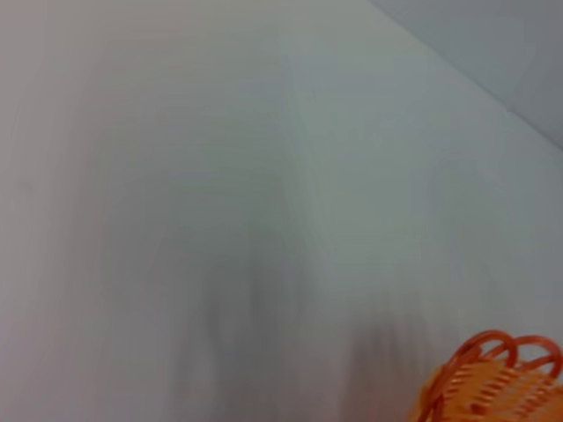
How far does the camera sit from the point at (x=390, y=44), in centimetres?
It's roughly 39.0cm from the lens.

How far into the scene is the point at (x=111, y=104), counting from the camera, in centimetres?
Estimated at 19.4cm.

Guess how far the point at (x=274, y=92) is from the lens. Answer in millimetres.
The point at (x=274, y=92) sits about 267mm away.

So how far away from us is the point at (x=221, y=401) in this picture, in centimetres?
It's about 17.7cm away.

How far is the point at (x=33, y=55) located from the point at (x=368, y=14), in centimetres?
Straight line: 26.2cm.

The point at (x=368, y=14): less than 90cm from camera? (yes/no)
yes

